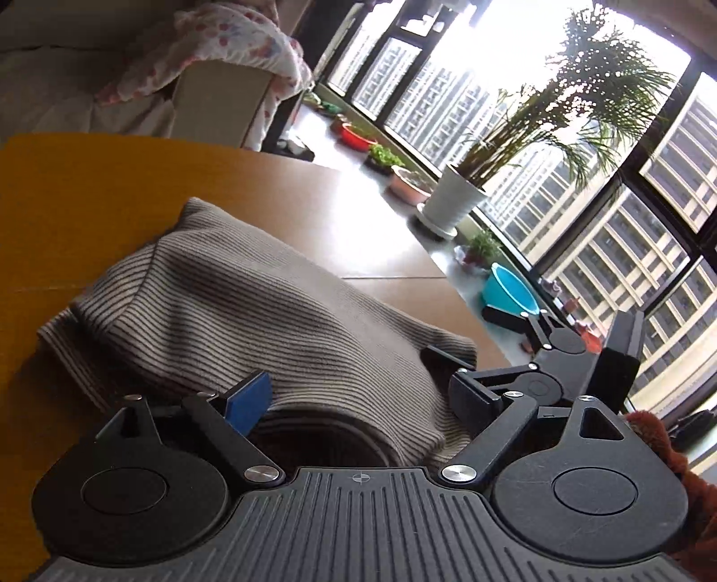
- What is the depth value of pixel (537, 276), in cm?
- 195.2 centimeters.
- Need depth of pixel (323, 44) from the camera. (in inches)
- 42.9 inches.
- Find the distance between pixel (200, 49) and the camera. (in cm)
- 50.9 centimeters.
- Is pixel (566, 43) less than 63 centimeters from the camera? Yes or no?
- No.
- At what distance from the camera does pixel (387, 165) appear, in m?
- 2.450 meters.
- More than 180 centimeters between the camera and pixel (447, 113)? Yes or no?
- Yes.
